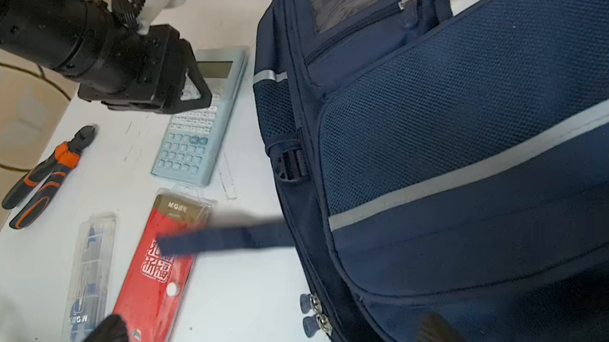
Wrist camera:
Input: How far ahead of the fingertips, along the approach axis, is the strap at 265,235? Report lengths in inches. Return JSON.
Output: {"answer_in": 8.7}
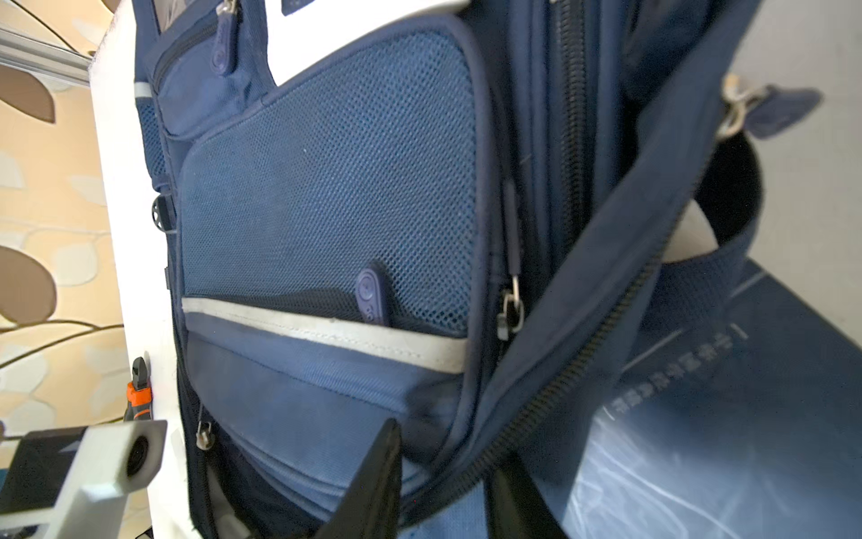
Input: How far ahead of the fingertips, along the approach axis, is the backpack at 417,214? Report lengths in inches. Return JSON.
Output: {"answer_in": 1.2}
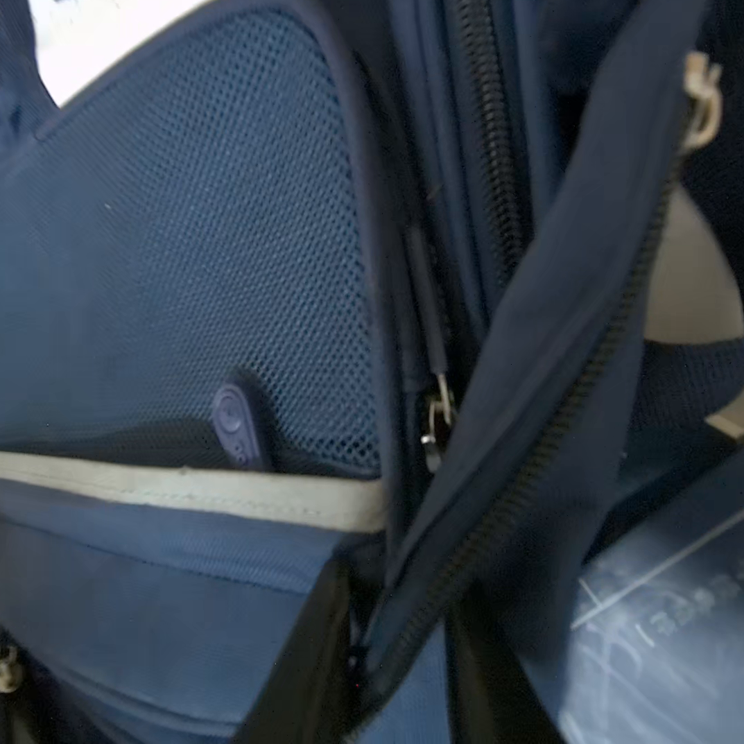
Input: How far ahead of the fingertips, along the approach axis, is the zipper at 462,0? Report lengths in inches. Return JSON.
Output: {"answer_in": 1.3}
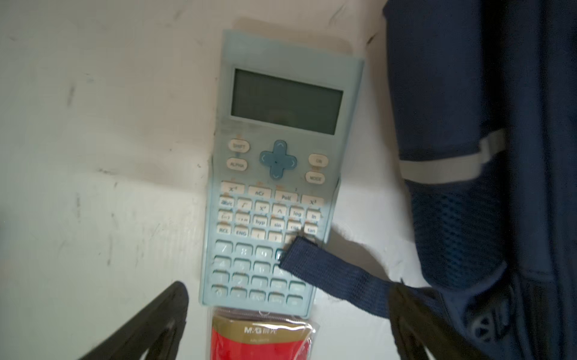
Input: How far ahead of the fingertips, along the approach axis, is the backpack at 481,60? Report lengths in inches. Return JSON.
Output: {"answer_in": 2.0}
